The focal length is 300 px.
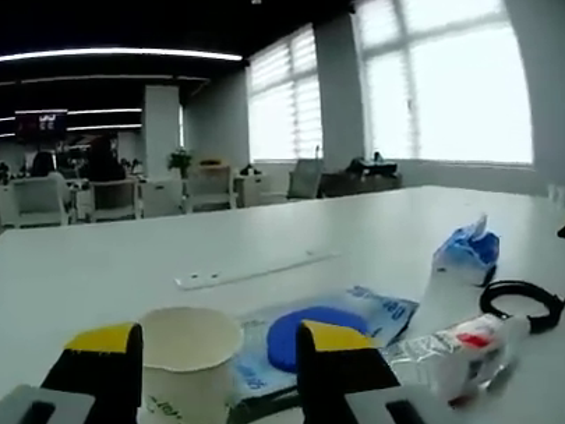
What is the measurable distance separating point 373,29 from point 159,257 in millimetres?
3007

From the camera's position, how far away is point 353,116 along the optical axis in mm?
2921

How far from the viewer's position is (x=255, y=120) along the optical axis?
4523 mm

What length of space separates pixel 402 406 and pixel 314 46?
3.754 m

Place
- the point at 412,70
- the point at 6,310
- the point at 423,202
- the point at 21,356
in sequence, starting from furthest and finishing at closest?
the point at 412,70
the point at 423,202
the point at 6,310
the point at 21,356

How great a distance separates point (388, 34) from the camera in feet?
7.839

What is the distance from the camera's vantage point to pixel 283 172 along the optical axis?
405.2 cm

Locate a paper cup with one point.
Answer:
(189, 370)

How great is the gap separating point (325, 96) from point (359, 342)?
340.7 centimetres

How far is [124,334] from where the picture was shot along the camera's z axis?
8.7 centimetres

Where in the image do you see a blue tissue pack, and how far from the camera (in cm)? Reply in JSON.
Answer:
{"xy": [466, 250], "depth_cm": 39.7}

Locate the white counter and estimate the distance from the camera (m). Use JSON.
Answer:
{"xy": [64, 289], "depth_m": 0.355}

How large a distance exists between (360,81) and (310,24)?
120.7 centimetres

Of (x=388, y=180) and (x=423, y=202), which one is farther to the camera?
(x=388, y=180)

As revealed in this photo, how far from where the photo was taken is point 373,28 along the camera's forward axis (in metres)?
2.513

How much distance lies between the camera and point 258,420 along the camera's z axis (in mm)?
182

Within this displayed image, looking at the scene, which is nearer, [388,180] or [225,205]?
[388,180]

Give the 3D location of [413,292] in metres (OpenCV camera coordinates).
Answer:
(0.193, 0.116, 0.388)

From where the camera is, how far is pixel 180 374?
0.408 feet

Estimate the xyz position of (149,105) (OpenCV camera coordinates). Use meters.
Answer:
(-2.222, -1.822, 4.449)

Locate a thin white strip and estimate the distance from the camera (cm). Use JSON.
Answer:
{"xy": [246, 271], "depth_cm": 48.6}
